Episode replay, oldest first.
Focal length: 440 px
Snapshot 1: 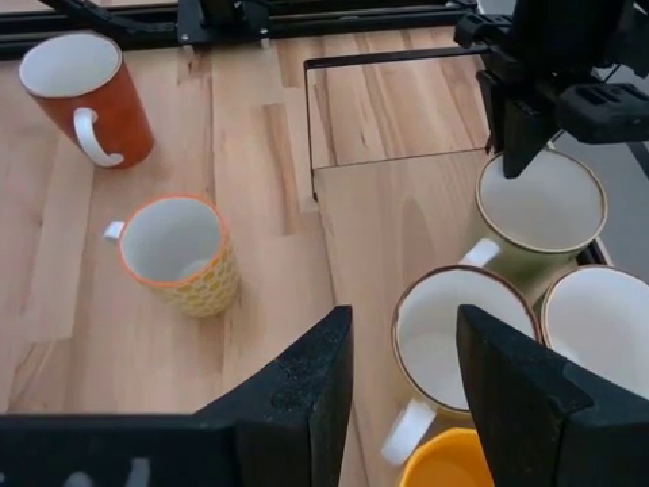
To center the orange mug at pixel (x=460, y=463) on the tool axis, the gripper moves 5.7 centimetres right and 20.6 centimetres down.
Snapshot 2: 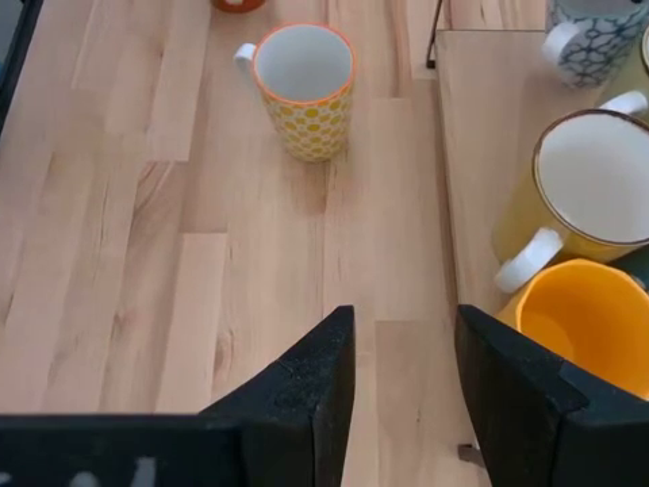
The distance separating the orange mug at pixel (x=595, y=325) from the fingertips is 24.9 centimetres.
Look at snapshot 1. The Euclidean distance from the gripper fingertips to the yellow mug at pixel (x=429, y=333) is 17.2 centimetres.
